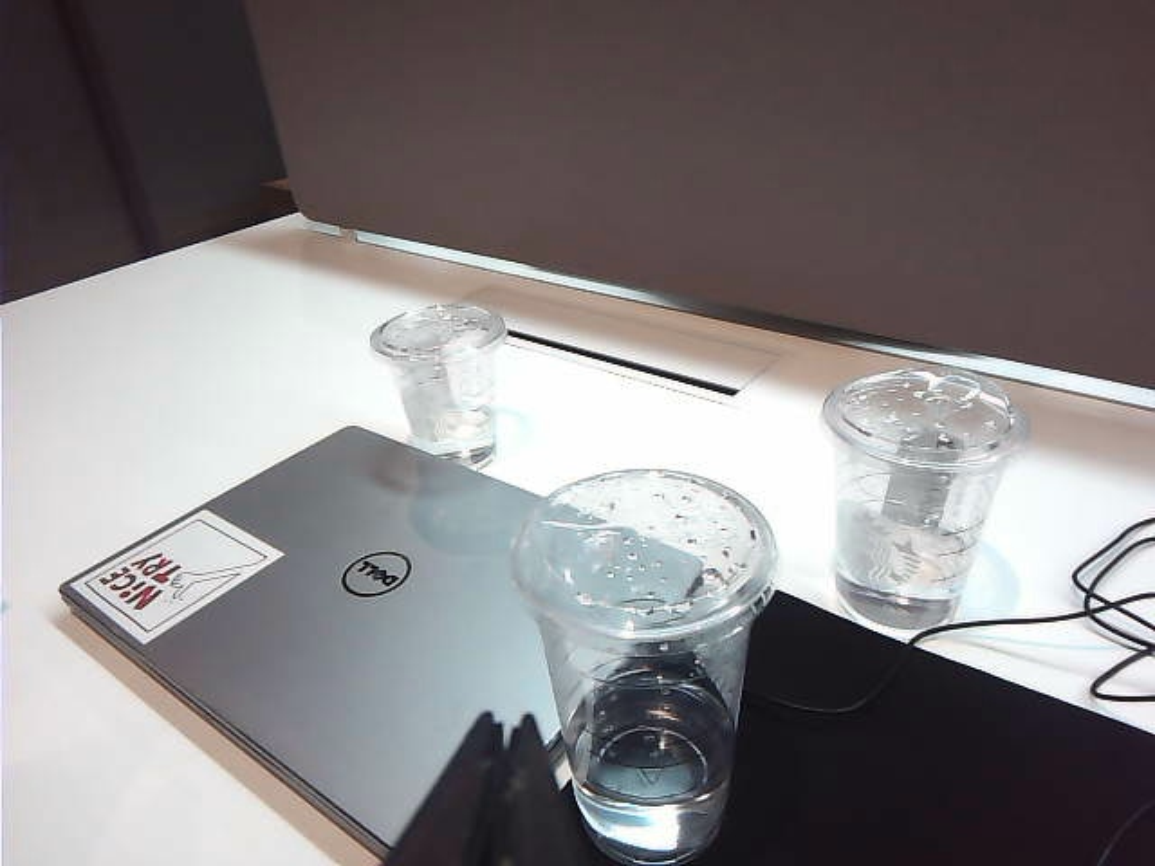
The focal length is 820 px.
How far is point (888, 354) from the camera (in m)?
0.746
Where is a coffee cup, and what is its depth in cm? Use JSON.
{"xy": [643, 668], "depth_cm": 27.3}
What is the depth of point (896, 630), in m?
0.450
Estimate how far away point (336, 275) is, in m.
1.028
